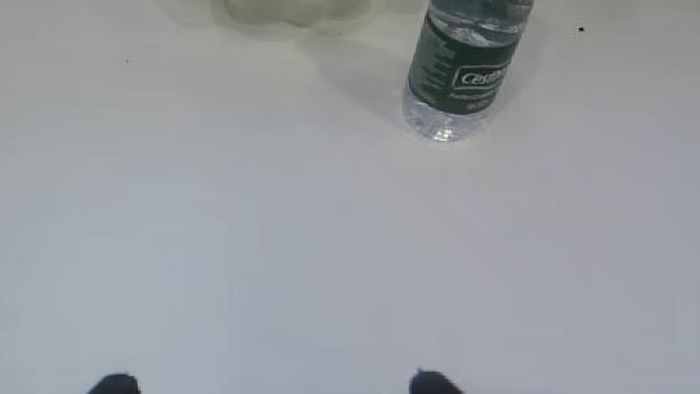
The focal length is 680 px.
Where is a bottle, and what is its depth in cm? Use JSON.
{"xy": [471, 43], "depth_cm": 40.1}
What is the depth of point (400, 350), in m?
0.374
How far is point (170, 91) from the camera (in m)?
0.483
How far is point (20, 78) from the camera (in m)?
0.483
